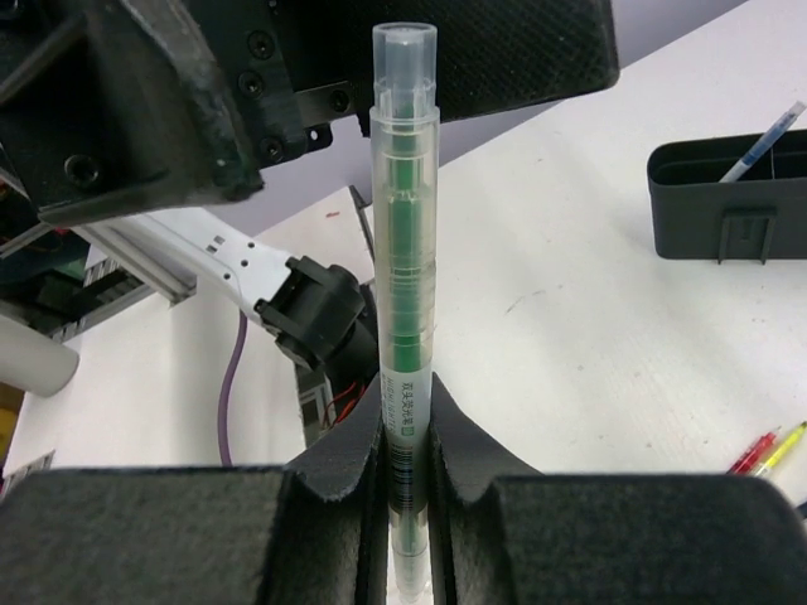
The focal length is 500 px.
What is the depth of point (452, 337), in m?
0.52
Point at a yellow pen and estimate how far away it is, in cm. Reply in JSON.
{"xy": [772, 463], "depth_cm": 34.6}
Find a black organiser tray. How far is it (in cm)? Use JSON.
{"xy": [752, 217], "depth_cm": 38.5}
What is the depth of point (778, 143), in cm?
38.2
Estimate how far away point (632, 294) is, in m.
0.46
